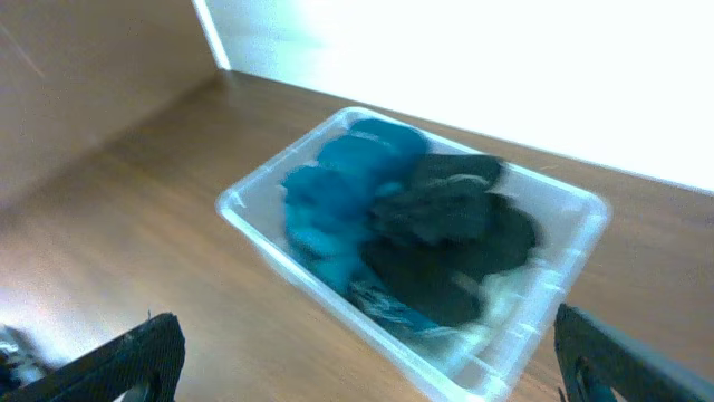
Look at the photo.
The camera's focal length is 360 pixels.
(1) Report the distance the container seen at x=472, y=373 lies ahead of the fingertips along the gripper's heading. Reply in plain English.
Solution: To be level with the container seen at x=472, y=373, the gripper must still advance 21.4 cm.
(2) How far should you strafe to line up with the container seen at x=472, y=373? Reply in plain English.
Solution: To line the gripper up with the container seen at x=472, y=373, it needs to move 13.1 cm to the right.
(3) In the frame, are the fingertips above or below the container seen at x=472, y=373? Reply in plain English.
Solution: In the frame, the fingertips are above the container seen at x=472, y=373.
